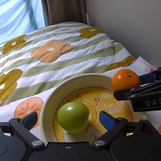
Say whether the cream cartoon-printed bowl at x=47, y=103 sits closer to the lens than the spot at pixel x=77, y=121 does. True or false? false
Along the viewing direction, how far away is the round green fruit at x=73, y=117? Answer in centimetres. 14.8 cm
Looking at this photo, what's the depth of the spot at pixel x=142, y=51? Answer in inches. 28.7 in
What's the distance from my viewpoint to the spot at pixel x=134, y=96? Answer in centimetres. 10.7 cm
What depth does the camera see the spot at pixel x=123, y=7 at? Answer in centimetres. 67.1 cm
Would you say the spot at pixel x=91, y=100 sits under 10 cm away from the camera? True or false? false
